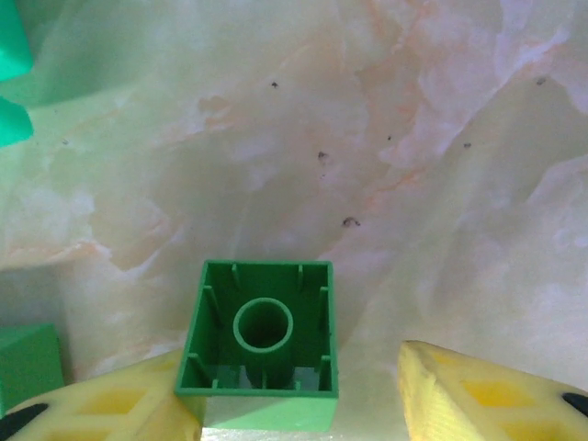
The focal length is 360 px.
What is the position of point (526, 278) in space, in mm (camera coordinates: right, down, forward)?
(63, 16, 96)

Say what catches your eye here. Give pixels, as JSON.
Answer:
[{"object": "green lego", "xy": [262, 344]}]

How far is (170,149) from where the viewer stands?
0.097m

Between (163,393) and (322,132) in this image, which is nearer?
(163,393)

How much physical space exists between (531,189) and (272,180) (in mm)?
70

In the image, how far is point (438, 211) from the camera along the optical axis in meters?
0.096

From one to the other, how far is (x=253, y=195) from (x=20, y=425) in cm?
6.5

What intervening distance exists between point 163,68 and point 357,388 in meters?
0.102

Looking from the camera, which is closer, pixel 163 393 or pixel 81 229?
pixel 163 393

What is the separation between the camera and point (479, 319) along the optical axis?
97 mm

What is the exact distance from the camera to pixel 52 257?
99 millimetres

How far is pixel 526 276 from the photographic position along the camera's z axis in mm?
96

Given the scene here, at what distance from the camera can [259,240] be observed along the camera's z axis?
97 mm

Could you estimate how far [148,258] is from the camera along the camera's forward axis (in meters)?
0.098

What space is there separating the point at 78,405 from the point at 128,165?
0.059 m

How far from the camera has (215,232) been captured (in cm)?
9.8

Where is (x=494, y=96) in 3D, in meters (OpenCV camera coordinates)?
(0.053, -0.033, 0.094)
